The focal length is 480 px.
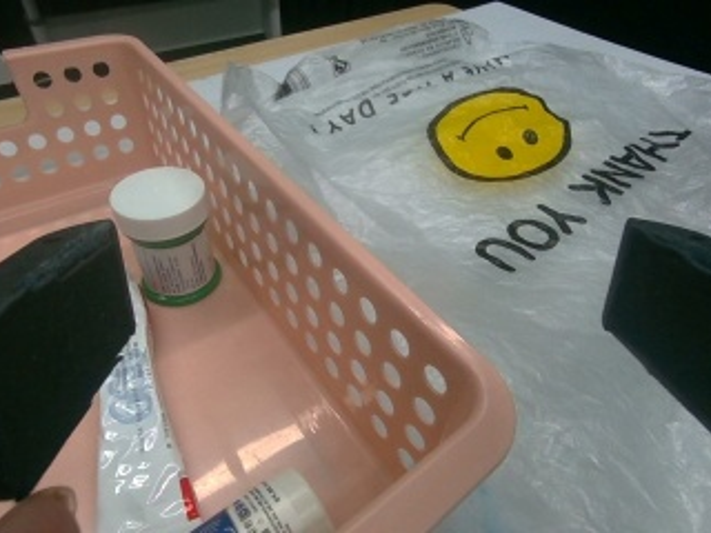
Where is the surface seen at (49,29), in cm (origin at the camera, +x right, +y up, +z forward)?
(-87.2, 67.6, 133.8)

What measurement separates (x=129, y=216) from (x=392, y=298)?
0.403 feet

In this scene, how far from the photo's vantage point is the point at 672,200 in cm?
31.2

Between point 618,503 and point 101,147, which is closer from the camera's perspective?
point 618,503

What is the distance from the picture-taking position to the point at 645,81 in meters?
0.433

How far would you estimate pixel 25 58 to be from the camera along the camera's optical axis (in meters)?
0.240

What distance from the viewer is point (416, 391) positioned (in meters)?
0.142

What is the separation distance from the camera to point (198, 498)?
16.9cm

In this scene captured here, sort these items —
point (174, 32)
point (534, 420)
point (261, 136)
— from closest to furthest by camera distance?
point (534, 420)
point (261, 136)
point (174, 32)

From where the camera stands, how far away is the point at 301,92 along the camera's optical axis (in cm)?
36.7

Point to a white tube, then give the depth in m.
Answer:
[134,423], 0.176 m

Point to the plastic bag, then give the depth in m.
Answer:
[585, 223], 0.293 m

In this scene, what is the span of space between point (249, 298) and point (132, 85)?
0.147 m

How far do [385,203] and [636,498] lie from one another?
0.633 feet

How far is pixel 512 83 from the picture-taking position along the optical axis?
1.298ft

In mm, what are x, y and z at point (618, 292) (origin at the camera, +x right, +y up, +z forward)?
(45, -4, 83)

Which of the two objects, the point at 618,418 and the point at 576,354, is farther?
the point at 576,354

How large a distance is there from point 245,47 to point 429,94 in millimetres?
239

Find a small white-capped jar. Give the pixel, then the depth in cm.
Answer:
(165,234), 20.1 cm

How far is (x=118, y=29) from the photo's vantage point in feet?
4.823
